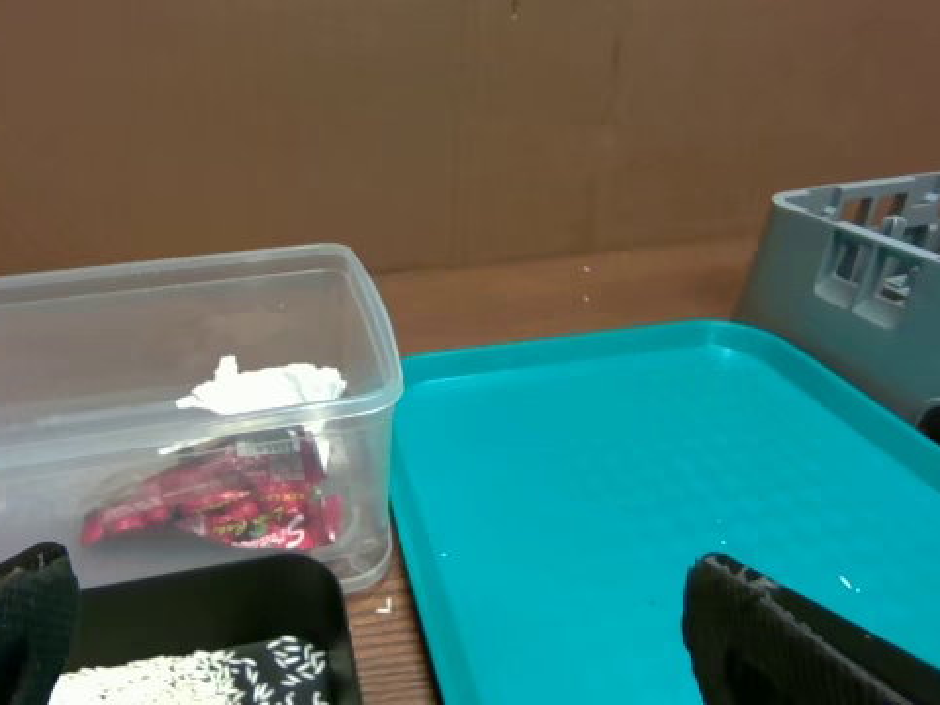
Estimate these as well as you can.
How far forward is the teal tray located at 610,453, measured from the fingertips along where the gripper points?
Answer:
24.2 centimetres
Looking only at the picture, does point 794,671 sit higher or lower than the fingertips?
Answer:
lower
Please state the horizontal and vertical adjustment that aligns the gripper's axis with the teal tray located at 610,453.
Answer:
right: 13.4 centimetres; down: 14.6 centimetres
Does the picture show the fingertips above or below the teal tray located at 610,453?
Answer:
below
